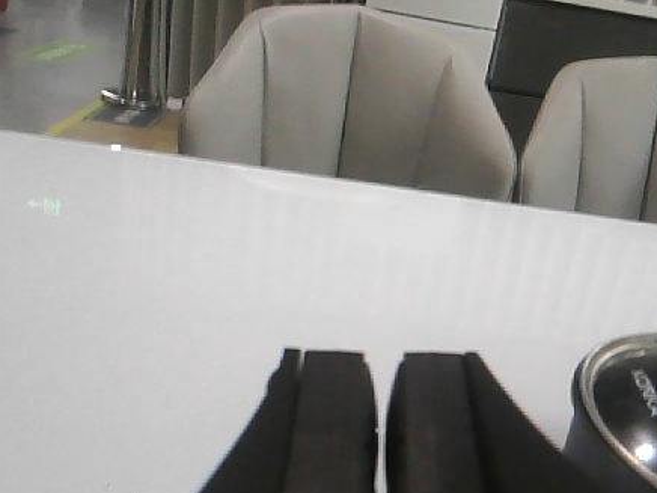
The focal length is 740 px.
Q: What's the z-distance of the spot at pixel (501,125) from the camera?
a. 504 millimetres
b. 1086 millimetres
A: b. 1086 millimetres
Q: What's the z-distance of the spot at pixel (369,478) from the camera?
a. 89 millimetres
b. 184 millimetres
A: a. 89 millimetres
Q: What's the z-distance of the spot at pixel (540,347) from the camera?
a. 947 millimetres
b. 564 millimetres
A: b. 564 millimetres
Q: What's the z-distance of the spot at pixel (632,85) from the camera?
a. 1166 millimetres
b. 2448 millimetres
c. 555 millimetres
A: a. 1166 millimetres
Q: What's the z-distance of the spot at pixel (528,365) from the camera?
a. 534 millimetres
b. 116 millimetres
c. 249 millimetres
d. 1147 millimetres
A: a. 534 millimetres
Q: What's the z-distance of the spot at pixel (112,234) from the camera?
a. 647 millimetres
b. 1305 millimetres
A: a. 647 millimetres
